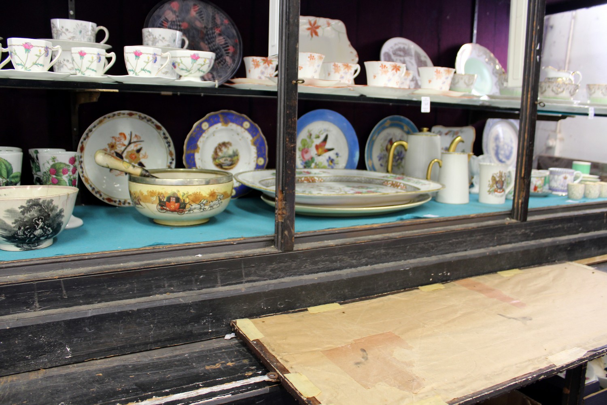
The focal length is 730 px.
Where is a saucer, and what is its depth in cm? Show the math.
Position in the image: (142, 79)
Edges: (107, 76), (175, 80)
Span in the image = √((175 − 107)² + (80 − 76)²) = 68 px
Actual span ≈ 13.7 cm
Distance = focal length × actual span ÷ span in the image = 730 × 13.7 ÷ 68 = 147.1 cm
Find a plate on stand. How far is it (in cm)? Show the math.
Position in the image: (125, 146)
Edges: (82, 182), (159, 122)
Span in the image = √((159 − 82)² + (182 − 122)²) = 98 px
Actual span ≈ 23.1 cm
Distance = focal length × actual span ÷ span in the image = 730 × 23.1 ÷ 98 = 172.1 cm
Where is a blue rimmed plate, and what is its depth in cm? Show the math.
Position in the image: (226, 146)
Edges: (186, 137), (267, 155)
Span in the image = √((267 − 186)² + (155 − 137)²) = 83 px
Actual span ≈ 21.3 cm
Distance = focal length × actual span ÷ span in the image = 730 × 21.3 ÷ 83 = 187.3 cm
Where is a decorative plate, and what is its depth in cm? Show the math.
Position in the image: (343, 187)
Edges: (234, 176), (440, 189)
Span in the image = √((440 − 234)² + (189 − 176)²) = 206 px
Actual span ≈ 51.2 cm
Distance = focal length × actual span ÷ span in the image = 730 × 51.2 ÷ 206 = 181.4 cm
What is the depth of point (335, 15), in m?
1.985
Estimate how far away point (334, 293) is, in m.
1.553
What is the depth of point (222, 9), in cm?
182.3
